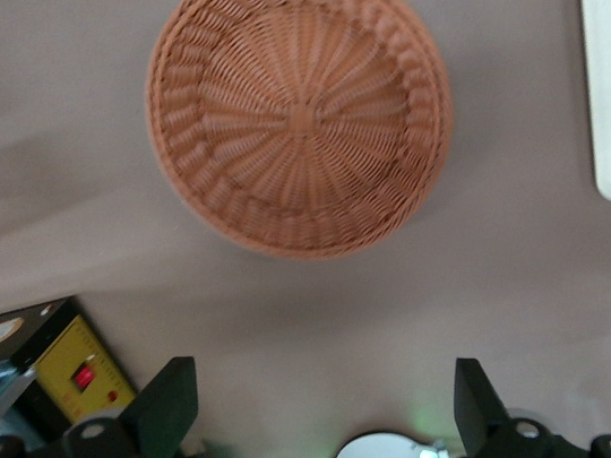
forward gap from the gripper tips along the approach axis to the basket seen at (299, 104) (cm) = 31.9
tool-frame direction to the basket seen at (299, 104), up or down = up
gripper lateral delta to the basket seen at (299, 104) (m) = left: 0.051
